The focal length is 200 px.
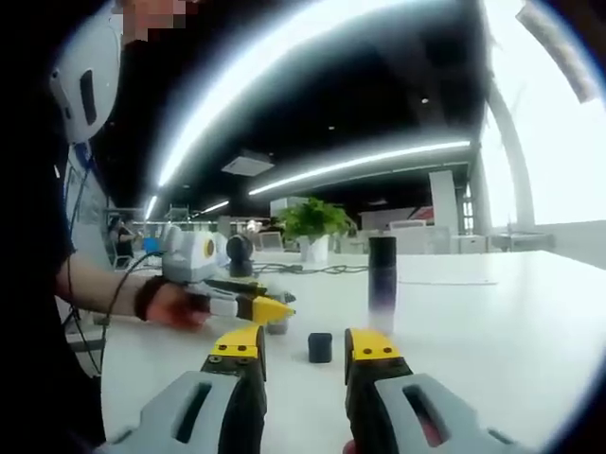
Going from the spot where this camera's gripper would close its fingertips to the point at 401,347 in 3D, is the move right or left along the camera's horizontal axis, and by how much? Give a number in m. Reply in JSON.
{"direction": "right", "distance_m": 0.084}

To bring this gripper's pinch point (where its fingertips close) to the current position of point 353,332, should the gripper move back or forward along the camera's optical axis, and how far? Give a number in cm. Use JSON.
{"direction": "back", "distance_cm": 3.1}

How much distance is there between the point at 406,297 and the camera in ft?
1.131

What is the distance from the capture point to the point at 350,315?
11.36 inches

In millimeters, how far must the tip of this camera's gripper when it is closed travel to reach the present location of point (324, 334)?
71

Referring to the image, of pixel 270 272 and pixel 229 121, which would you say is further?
pixel 229 121

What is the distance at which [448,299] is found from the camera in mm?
293

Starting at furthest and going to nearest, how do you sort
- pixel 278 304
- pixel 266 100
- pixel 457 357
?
pixel 266 100 → pixel 278 304 → pixel 457 357

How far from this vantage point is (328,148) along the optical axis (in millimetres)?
3651

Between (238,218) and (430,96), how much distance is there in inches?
197.69

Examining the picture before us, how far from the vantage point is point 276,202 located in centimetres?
506.6

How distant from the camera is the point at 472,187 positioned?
3994mm

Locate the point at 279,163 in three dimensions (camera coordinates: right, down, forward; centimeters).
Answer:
(-71.8, -155.8, 417.0)

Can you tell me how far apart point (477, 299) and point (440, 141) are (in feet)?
13.287

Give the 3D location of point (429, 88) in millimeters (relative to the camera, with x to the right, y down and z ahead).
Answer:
(1544, -1933, 1787)

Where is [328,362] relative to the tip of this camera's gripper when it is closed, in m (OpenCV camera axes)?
(0.004, 0.070, 0.038)

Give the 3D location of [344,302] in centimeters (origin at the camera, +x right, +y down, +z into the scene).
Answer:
(5.9, 12.7, 35.8)

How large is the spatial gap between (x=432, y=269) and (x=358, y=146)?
11.699 ft

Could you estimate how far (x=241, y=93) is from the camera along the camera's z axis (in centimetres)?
197.9

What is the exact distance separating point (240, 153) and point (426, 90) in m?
3.320

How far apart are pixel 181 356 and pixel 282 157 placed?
4180mm

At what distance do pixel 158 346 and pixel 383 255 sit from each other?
0.286 m

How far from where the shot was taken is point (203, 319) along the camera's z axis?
0.216 m

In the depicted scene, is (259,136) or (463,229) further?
(463,229)

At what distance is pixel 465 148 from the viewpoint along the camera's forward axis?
125.32 inches

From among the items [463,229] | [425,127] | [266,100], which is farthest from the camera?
[463,229]

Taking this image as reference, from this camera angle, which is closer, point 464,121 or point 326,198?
point 464,121
